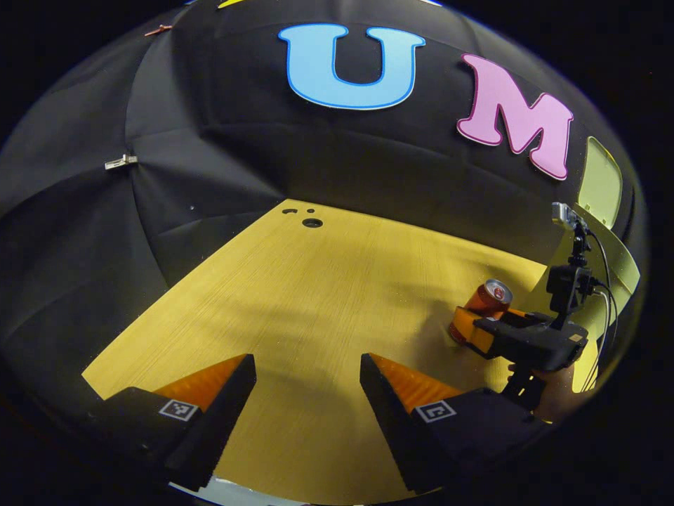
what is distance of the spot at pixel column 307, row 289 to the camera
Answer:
About 38.3 centimetres.
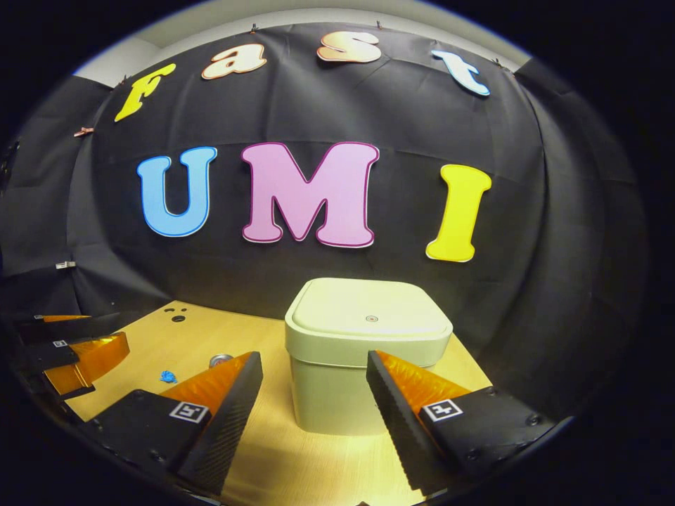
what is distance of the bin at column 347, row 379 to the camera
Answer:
About 22.6 centimetres.
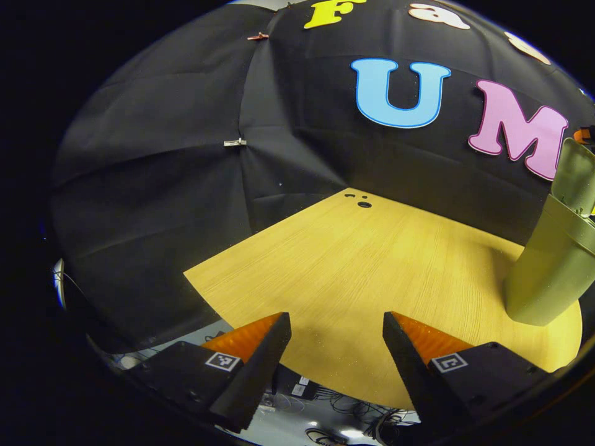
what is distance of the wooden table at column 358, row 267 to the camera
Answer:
About 42.0 centimetres.
